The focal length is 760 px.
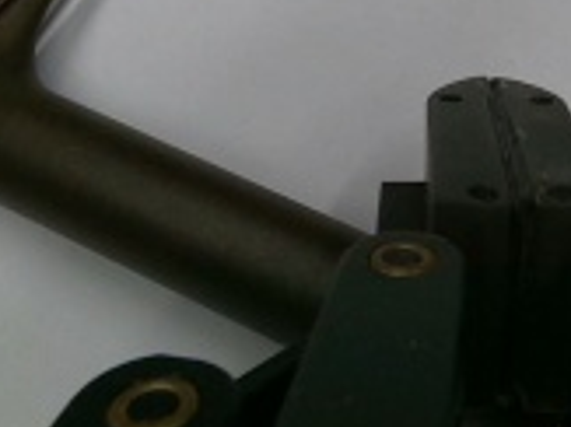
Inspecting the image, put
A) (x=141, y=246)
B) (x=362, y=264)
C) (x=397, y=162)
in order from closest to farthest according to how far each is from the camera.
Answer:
(x=362, y=264) < (x=141, y=246) < (x=397, y=162)

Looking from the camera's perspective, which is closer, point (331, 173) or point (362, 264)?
point (362, 264)

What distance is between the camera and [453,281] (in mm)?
69

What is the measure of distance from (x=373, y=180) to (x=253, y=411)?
6.5cm

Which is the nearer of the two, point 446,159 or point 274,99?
point 446,159

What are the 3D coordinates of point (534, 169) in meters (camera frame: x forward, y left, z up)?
(0.080, -0.027, 0.005)

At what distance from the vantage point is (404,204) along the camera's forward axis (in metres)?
0.090

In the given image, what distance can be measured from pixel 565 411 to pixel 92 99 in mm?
94

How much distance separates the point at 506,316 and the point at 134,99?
0.080 metres

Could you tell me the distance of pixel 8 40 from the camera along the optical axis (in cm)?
13.8

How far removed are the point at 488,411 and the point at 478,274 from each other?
2.3cm

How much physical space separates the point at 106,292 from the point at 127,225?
22 mm

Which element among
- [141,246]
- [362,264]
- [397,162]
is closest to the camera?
[362,264]

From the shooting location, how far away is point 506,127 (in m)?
0.092

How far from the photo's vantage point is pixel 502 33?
13.0 cm

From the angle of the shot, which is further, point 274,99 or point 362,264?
point 274,99

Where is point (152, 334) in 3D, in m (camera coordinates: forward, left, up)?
(0.122, 0.019, -0.018)

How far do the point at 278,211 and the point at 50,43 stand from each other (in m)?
0.067

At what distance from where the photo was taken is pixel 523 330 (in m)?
0.078

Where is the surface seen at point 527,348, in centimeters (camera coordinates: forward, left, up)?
(7.8, -2.5, -1.4)

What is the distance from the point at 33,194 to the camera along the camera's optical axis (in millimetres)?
120

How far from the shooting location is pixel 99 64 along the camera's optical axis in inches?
5.46

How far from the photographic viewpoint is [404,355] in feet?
0.200
